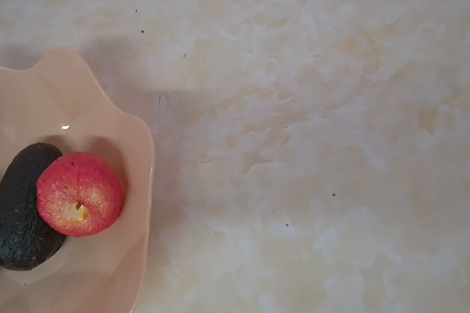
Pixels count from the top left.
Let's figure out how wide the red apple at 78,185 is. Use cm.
5.5
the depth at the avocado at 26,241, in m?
0.232
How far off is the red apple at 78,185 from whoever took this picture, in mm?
215
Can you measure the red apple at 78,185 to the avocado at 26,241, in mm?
59
